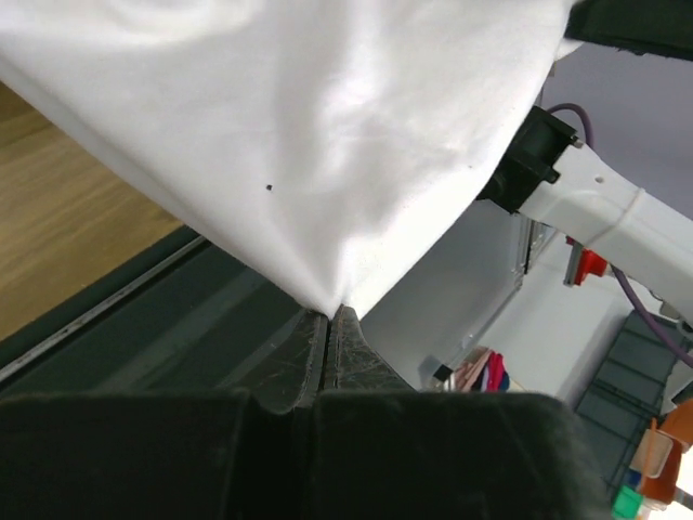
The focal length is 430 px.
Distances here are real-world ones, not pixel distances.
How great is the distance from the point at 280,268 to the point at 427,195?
6.3 cm

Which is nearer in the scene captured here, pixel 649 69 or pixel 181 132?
pixel 181 132

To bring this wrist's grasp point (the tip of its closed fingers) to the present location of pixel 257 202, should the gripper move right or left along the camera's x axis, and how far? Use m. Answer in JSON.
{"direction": "left", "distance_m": 0.025}

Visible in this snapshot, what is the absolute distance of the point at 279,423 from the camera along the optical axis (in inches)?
1.67

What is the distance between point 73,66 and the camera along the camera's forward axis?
0.161 metres

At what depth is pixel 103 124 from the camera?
0.152 metres

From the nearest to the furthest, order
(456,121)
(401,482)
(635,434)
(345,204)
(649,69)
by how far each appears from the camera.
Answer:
(401,482)
(345,204)
(456,121)
(649,69)
(635,434)

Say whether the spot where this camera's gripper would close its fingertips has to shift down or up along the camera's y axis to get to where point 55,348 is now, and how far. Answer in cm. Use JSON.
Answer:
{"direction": "down", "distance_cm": 3.6}

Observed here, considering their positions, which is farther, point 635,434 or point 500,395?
point 635,434

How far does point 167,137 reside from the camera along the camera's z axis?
0.151 meters

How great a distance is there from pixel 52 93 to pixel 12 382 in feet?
0.619

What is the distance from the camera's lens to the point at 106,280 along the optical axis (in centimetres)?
27.3

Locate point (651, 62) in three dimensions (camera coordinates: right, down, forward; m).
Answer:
(0.389, -0.262, 0.540)

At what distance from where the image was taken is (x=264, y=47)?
0.178 metres

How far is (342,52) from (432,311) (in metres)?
0.532

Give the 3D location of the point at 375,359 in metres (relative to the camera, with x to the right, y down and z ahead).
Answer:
(0.006, 0.021, 0.094)

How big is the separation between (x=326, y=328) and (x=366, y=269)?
3.5 centimetres

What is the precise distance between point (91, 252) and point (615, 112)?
26.78 inches

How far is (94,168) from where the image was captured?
24.2cm

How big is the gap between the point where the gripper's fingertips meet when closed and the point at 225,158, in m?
0.066

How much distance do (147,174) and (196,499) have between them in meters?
0.141

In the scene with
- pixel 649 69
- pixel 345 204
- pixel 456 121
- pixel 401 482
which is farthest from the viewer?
pixel 649 69

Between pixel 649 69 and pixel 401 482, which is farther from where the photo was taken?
pixel 649 69

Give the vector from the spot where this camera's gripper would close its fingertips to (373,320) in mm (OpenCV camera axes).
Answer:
(35, 52, 386)

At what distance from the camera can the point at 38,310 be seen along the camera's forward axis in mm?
249

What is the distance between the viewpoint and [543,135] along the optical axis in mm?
367

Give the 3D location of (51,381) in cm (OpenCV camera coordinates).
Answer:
(-19.1, 7.4, 26.9)
